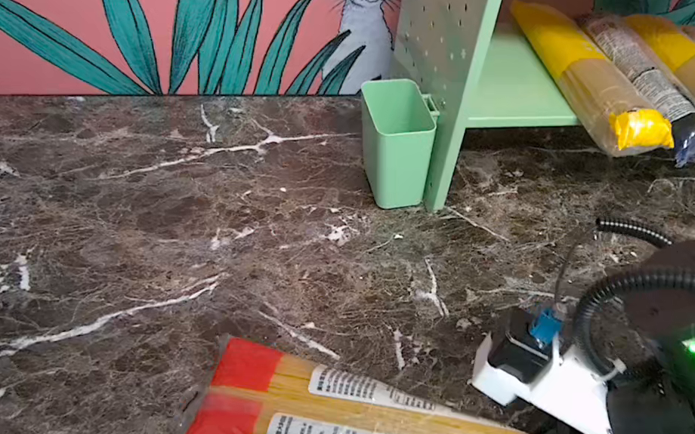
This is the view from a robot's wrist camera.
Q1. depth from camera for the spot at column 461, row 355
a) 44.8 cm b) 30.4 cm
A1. a

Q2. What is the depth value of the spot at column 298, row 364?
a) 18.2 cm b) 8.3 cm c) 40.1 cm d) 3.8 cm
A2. c

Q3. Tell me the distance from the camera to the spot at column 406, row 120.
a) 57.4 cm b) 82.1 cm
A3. a

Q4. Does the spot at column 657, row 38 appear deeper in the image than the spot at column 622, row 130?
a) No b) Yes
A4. b

